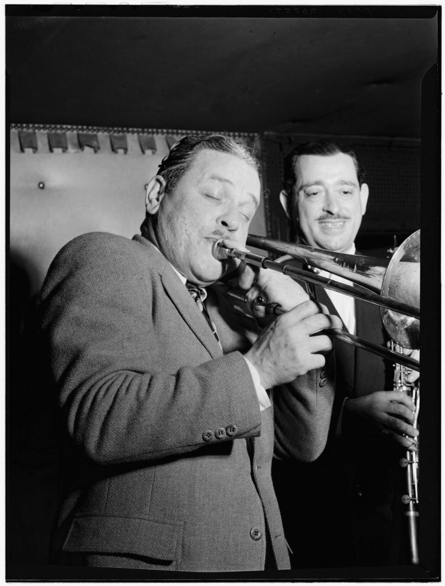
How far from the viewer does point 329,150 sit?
6.42ft

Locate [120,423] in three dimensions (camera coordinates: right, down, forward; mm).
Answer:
(-170, 218, 1115)

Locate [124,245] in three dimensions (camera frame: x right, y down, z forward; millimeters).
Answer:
(-189, -91, 1295)

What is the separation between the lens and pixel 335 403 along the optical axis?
5.62ft

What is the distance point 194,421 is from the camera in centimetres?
112

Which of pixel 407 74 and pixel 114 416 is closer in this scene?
pixel 114 416

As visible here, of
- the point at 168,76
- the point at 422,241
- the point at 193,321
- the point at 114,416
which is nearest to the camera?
the point at 114,416

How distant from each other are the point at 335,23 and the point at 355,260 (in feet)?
2.09

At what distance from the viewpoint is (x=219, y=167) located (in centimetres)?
151

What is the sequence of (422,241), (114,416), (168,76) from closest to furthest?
(114,416) < (422,241) < (168,76)

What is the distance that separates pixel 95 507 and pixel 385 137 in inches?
58.0

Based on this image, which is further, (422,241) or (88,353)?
(422,241)

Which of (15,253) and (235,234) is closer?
(235,234)

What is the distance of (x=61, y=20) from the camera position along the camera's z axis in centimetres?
158

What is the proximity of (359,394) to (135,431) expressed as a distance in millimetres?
780

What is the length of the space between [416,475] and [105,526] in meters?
0.78

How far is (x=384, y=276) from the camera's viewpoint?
137 cm

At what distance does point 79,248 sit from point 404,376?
0.92 m

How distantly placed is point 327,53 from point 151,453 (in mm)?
1218

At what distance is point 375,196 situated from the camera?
2.04 metres

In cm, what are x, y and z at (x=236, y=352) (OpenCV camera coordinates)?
(3, 11, 120)

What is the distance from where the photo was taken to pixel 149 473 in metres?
1.21

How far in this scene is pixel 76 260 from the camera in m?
1.23
